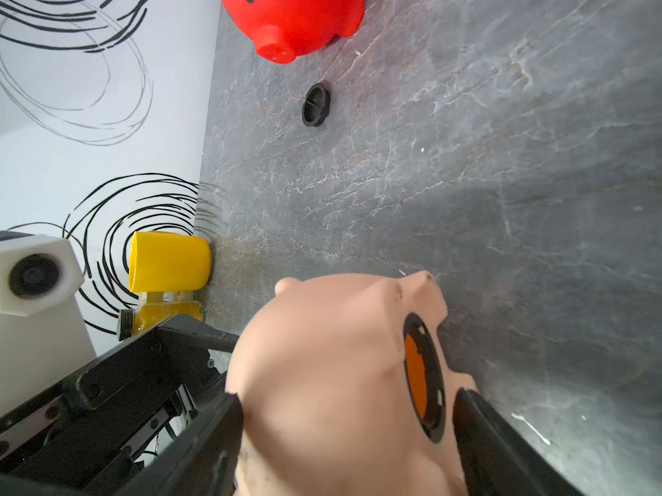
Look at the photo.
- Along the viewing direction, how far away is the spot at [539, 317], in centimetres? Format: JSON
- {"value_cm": 11.6}
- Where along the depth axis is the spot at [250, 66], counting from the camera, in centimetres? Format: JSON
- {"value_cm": 38.7}
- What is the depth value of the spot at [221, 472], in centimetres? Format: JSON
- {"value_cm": 7.5}
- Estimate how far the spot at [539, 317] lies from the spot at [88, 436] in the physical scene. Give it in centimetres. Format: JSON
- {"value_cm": 23.7}
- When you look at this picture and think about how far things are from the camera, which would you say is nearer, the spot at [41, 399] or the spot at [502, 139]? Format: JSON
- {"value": "spot at [502, 139]"}
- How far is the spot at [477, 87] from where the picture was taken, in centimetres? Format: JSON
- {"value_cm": 14.3}
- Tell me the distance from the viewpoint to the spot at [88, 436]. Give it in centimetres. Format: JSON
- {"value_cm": 16.0}
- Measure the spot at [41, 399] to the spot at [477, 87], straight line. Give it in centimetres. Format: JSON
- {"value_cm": 27.4}
